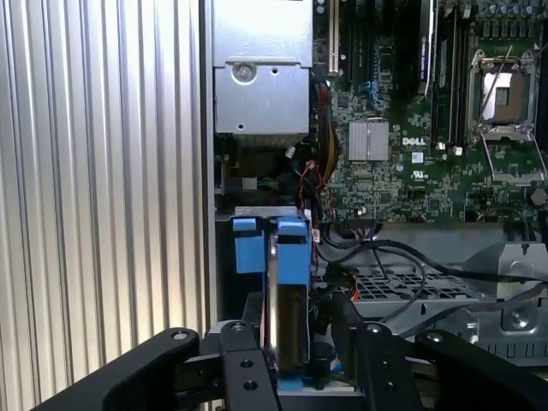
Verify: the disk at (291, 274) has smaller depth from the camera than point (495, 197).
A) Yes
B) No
A
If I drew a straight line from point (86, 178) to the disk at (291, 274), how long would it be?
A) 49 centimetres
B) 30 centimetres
B
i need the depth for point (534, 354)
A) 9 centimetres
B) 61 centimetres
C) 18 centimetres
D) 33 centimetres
D
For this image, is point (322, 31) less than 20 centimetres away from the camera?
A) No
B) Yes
A
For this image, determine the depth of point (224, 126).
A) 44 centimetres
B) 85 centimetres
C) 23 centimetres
C
